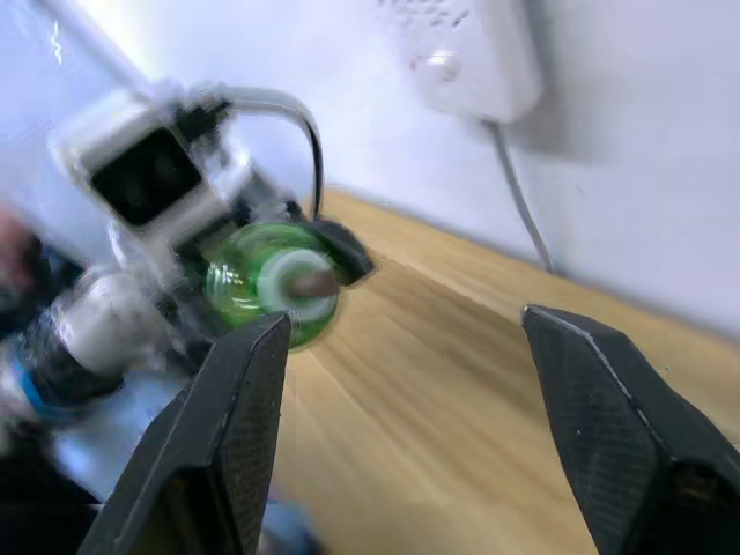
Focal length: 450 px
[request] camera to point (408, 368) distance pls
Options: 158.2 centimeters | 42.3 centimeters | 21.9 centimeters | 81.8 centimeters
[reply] 42.3 centimeters
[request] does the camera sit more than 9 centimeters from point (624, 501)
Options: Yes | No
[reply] No
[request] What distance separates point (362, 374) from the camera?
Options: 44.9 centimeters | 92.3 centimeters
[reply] 44.9 centimeters
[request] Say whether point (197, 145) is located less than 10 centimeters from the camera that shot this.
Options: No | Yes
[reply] No
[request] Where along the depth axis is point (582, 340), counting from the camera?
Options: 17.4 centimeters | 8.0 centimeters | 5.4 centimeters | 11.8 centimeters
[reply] 8.0 centimeters
